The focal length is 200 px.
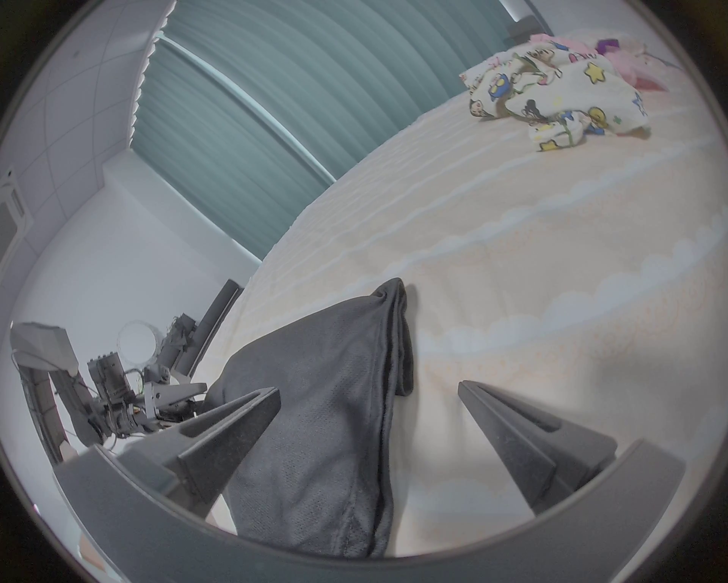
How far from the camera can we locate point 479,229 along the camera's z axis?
12.9cm

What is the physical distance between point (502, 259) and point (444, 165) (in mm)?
205

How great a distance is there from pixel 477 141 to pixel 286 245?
743mm

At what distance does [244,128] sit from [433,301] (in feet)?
6.510

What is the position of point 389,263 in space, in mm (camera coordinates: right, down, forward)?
(25, -27, 184)

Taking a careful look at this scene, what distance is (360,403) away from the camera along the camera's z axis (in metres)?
0.099

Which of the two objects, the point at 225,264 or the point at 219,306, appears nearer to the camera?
the point at 219,306

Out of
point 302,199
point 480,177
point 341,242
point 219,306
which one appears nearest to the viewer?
point 480,177

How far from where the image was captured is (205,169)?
1.466 m

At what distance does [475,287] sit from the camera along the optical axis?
0.351 ft

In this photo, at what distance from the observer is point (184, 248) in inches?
69.55

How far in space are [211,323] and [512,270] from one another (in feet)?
7.854

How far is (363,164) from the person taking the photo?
831 millimetres

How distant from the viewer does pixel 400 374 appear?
100 mm

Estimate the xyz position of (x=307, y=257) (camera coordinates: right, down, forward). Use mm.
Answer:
(-119, -76, 412)

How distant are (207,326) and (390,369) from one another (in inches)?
91.66

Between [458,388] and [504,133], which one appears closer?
[458,388]

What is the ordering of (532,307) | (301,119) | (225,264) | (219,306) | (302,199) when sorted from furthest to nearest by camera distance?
(225,264)
(219,306)
(302,199)
(301,119)
(532,307)

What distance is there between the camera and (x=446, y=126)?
14.25 inches

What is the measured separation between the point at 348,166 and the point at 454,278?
1.605m

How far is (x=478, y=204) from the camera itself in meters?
0.144

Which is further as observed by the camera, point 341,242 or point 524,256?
point 341,242

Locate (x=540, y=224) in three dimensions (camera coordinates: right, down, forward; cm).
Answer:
(11.2, -4.2, 9.4)
